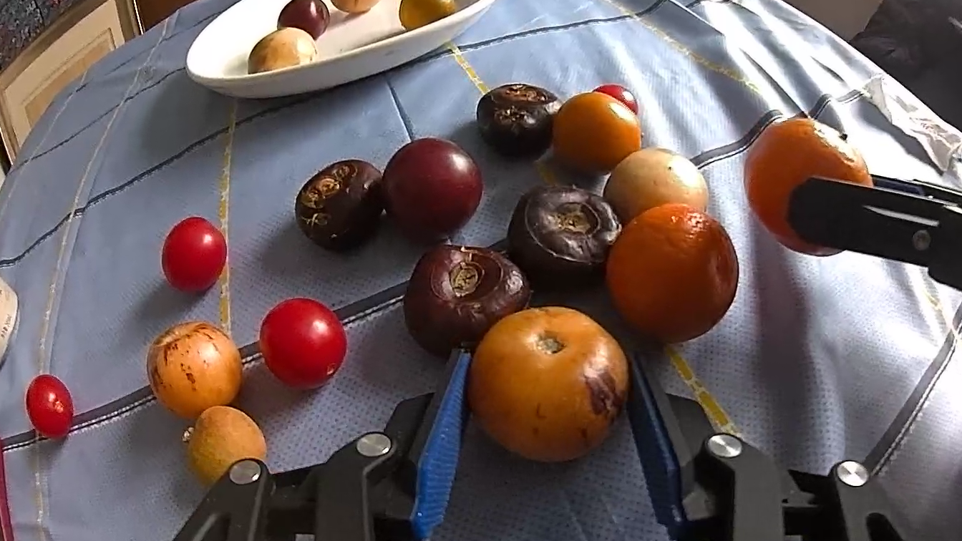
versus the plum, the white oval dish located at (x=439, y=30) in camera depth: farther
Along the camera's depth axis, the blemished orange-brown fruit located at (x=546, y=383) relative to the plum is closer.
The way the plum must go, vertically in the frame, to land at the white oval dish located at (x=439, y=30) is up.
